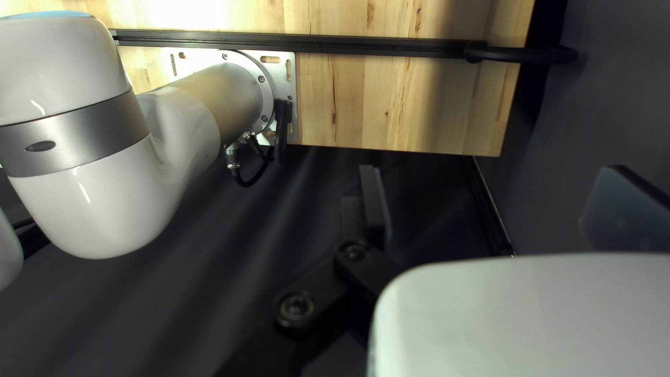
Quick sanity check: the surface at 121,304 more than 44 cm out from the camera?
yep
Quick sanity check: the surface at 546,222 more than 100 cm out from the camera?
nope
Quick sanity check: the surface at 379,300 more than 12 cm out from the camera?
nope
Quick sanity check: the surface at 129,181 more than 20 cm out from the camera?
yep
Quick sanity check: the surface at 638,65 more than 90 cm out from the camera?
nope
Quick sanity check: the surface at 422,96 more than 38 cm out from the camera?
yep
